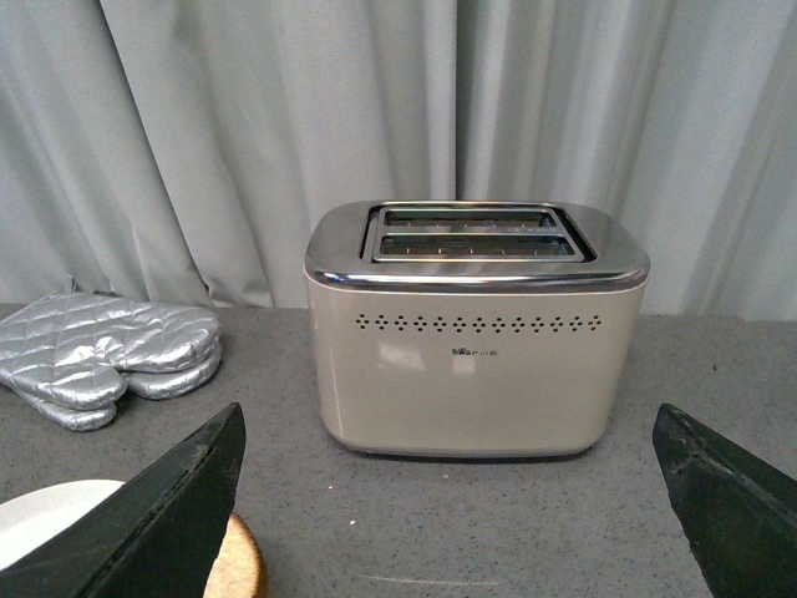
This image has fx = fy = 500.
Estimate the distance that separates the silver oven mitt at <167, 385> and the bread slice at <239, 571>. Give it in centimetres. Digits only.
23.5

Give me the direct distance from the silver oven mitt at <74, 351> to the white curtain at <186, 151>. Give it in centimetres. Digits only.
23.5

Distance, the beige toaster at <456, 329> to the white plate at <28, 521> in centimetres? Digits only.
34.2

